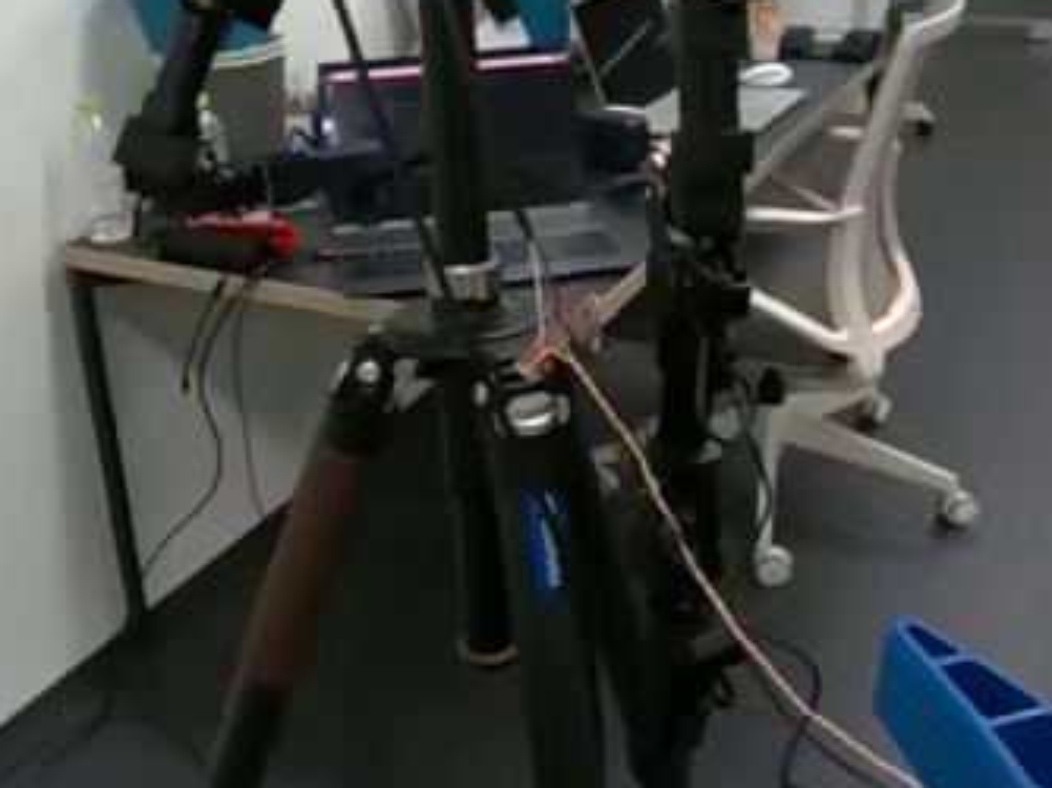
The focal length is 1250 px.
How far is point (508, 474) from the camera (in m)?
0.688
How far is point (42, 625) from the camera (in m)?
1.867
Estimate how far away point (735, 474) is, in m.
2.392
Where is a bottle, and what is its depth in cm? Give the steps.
Location: (96, 190)
Endpoints: (93, 97), (110, 245)
Span in pixels = √((110 - 93)² + (245 - 97)²) = 149 px
Physical span ≈ 21.3 cm
Distance = focal length × physical span / span in pixels = 1250 × 21.3 / 149 = 178.7 cm
